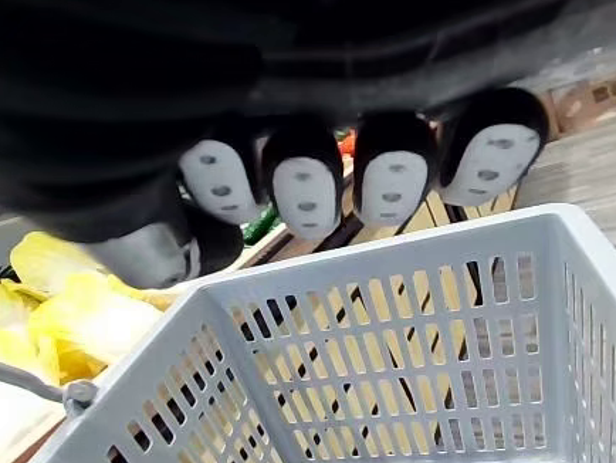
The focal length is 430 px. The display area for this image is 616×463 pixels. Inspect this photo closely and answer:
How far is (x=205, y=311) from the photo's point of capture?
1.143 ft

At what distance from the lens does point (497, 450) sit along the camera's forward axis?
1.043 ft

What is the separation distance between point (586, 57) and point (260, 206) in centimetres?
6.3

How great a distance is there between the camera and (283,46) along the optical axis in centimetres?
6.6

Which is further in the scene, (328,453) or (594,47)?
(328,453)

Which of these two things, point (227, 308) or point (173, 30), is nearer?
point (173, 30)

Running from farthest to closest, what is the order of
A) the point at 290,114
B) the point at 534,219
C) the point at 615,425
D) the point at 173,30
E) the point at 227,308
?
1. the point at 227,308
2. the point at 534,219
3. the point at 615,425
4. the point at 290,114
5. the point at 173,30

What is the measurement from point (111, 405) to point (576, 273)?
0.263 metres

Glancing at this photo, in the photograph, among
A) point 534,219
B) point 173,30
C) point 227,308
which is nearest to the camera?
point 173,30

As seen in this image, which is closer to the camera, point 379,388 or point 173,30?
point 173,30

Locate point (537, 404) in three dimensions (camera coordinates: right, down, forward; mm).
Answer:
(159, 119, 299)

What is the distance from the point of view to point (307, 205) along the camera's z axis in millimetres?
90

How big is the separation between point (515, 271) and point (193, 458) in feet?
0.777

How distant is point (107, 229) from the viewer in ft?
0.260

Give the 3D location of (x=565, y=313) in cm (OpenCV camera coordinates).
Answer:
(15.3, 4.8, 25.7)

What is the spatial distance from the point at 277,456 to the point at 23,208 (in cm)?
34.1

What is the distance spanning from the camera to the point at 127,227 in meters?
0.081

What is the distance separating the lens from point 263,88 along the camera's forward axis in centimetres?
7.0

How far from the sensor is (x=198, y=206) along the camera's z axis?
0.309 feet

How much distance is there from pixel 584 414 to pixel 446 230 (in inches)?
5.08

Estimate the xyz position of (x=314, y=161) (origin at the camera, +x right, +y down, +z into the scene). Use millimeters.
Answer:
(1, -13, 79)

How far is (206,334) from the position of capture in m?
0.346
